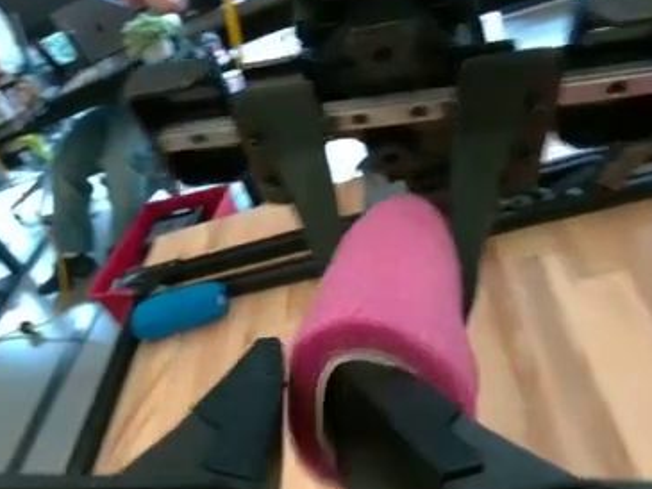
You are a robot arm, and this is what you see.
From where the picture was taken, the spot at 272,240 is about 73 cm away.
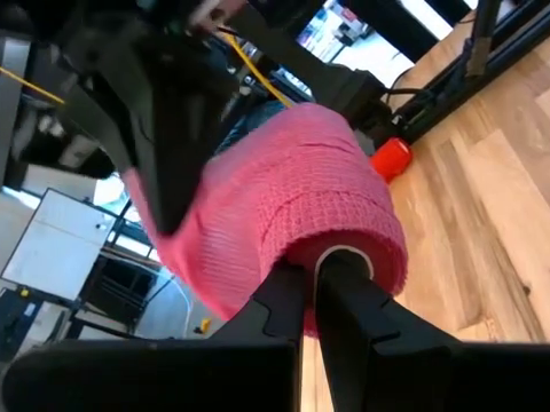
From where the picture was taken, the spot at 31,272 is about 396 cm away.
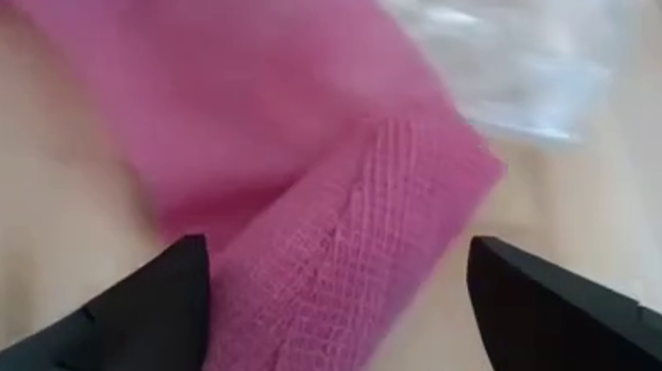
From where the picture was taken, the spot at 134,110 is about 12 cm away.
